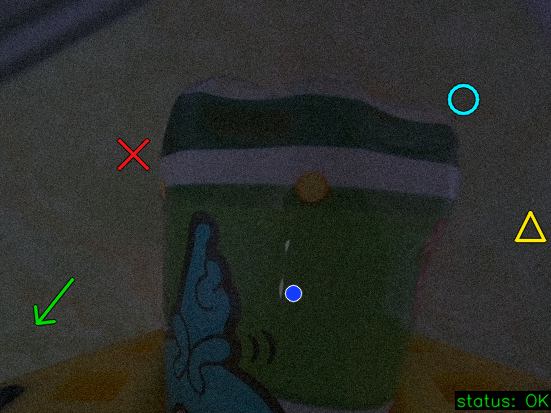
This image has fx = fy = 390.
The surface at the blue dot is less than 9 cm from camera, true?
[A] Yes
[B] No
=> [A]
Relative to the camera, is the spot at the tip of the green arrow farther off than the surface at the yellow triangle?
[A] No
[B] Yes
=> [A]
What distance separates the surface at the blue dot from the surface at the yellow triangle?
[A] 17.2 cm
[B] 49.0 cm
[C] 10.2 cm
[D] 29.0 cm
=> [D]
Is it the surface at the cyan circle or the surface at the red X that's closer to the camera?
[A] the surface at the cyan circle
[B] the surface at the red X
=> [B]
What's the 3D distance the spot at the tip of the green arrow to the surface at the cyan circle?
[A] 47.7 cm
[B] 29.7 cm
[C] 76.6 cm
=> [B]
